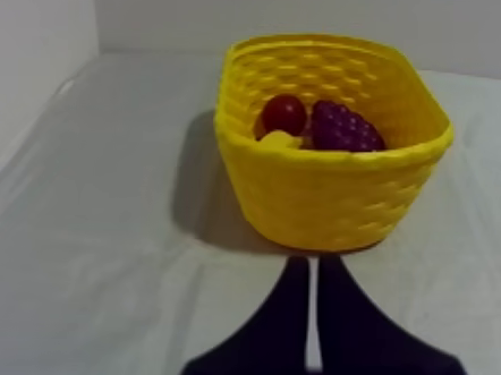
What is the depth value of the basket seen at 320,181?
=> 30.5 cm
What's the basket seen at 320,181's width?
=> 17.6 cm
